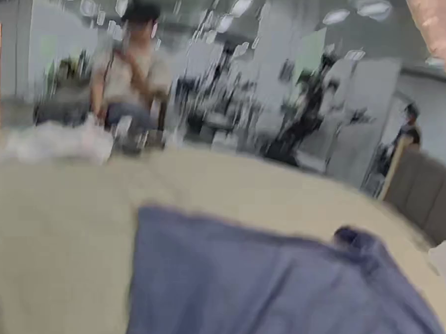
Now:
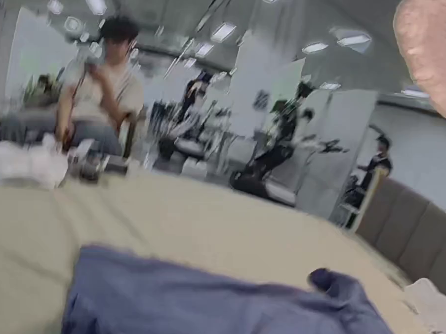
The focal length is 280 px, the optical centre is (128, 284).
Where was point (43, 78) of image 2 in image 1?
[64, 63]
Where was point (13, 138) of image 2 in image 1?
[55, 119]
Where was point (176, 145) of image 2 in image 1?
[204, 120]
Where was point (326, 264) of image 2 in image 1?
[352, 222]
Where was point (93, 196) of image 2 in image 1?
[139, 167]
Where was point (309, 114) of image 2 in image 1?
[335, 84]
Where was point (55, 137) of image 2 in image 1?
[96, 116]
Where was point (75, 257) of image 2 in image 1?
[135, 215]
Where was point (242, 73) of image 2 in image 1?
[264, 45]
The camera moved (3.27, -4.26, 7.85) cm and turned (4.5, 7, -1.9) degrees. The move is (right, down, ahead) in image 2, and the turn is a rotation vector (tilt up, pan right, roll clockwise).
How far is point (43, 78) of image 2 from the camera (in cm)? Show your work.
Same point in image 1: (64, 63)
Lens distortion: too large to triangulate
Depth ≈ 537.2 cm
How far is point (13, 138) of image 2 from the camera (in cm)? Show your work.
Same point in image 1: (55, 119)
Lens distortion: too large to triangulate
Depth ≈ 97.1 cm
